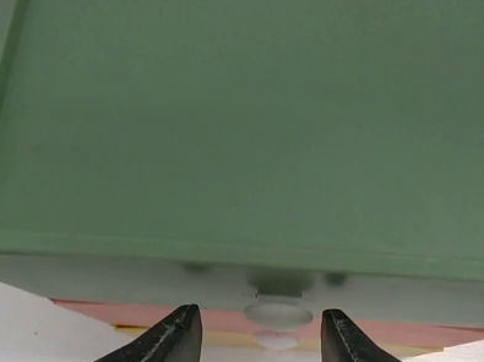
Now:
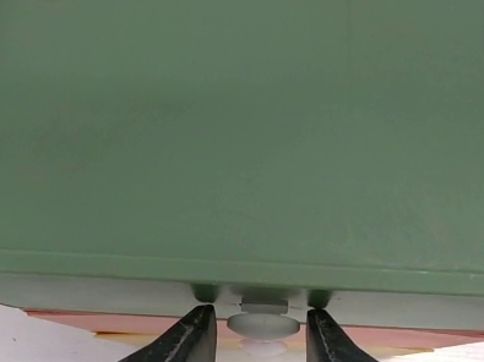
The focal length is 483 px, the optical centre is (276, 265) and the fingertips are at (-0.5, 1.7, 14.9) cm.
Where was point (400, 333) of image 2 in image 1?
[409, 329]
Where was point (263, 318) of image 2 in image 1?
[278, 307]
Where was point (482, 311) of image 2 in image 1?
out of view
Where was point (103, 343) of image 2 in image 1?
[120, 337]
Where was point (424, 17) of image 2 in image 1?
[432, 18]
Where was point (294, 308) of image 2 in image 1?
[308, 300]
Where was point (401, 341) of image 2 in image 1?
[411, 339]
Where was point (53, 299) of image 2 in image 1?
[79, 286]
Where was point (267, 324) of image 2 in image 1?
[282, 312]
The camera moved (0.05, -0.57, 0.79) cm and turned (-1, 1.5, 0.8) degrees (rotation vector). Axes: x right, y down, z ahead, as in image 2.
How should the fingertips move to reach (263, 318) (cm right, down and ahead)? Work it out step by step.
Match in image 1: (278, 307)
Lens distortion: small
Corrected for the turn = (278, 307) rotated by (1, -1.5, -0.8) degrees = (266, 299)
Disparity in y = 299 − 318 = -19 px
Pixels from centre = 299 − 265 = 34 px
Depth = (focal length × move down − pixels from centre × move ahead) ÷ disparity = (483 × (-0.57) − 34 × 0.79) ÷ (-19) = (-275.31 − 26.86) ÷ (-19) = -302.17 ÷ (-19) = 15.9 cm
Right of the camera = (x − centre x) × depth ÷ focal length = (263 − 276) × 15.9 ÷ 483 = -0.4 cm
Down from the camera = (y − centre y) × depth ÷ focal length = (318 − 265) × 15.9 ÷ 483 = 1.7 cm
From the fingertips = (right, down, depth) − fingertips = (-0.4, 1.7, 15.9) − (-0.5, 1.7, 14.9) = (0.1, 0.0, 1.0) cm
If I closed now, would that point be between the fingertips? maybe
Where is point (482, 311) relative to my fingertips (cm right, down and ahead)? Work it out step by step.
Match in image 1: out of view, so can't triangulate
Depth ≈ 13.3 cm
Right of the camera = (x − centre x) × depth ÷ focal length = (482 − 276) × 13.3 ÷ 483 = 5.7 cm
Down from the camera = (y − centre y) × depth ÷ focal length = (311 − 265) × 13.3 ÷ 483 = 1.3 cm
From the fingertips = (right, down, depth) − fingertips = (5.7, 1.3, 13.3) − (-0.5, 1.7, 14.9) = (6.2, -0.4, -1.6) cm
If I closed now, would that point be between the fingertips? no
